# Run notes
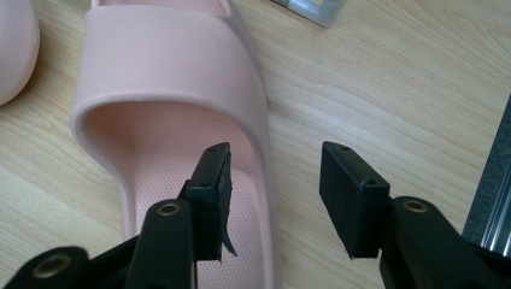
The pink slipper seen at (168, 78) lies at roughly 0.109 meters from the camera.
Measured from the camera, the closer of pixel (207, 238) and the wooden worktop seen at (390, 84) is pixel (207, 238).
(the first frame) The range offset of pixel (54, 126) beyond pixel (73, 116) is 0.077 meters.
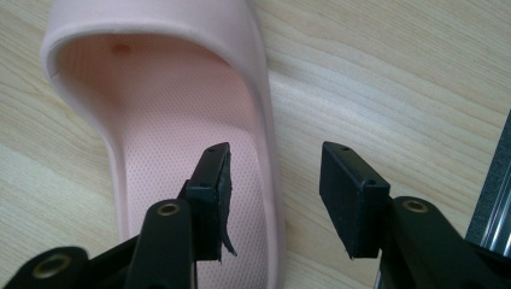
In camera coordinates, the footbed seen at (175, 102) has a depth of 0.150 meters.
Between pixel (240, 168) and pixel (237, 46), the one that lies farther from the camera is pixel (240, 168).
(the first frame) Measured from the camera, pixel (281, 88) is 0.196 meters away.
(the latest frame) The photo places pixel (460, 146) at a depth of 0.171 meters.
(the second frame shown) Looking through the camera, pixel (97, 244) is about 0.156 meters away.
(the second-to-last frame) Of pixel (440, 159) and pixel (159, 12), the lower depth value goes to pixel (159, 12).
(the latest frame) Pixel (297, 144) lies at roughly 0.169 meters from the camera.
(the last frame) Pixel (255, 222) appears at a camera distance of 0.135 meters.
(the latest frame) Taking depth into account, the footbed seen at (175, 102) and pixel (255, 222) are 0.080 meters apart.
